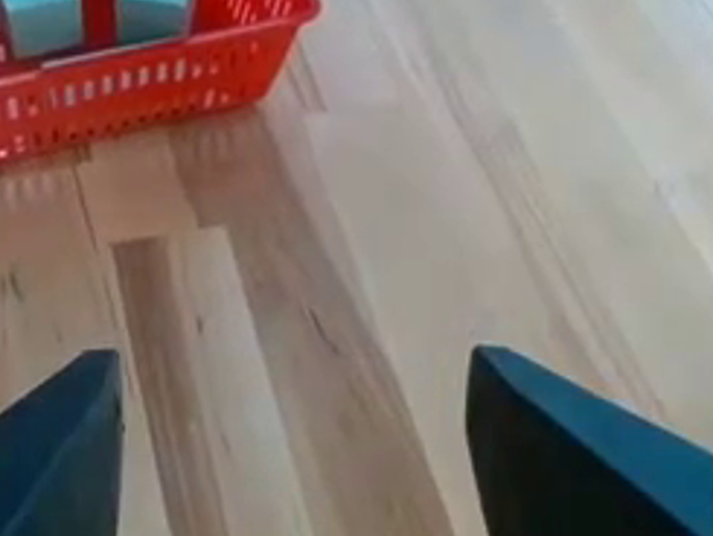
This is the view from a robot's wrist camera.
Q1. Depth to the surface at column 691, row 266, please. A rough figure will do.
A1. Measured from the camera, the surface at column 691, row 266 is 0.39 m away.

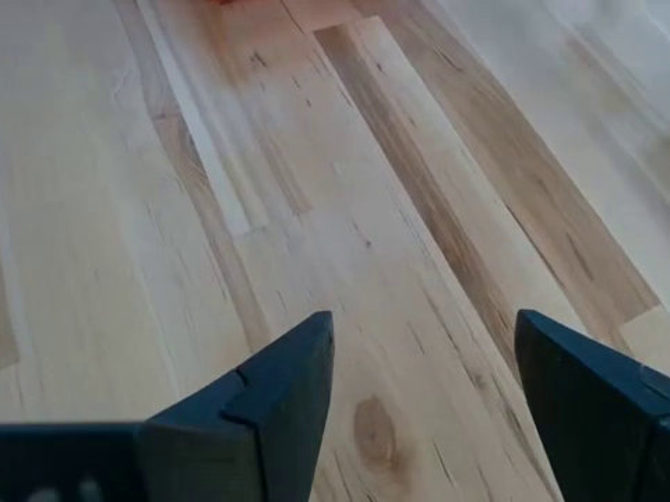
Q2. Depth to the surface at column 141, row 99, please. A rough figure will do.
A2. Measured from the camera, the surface at column 141, row 99 is 0.26 m away.

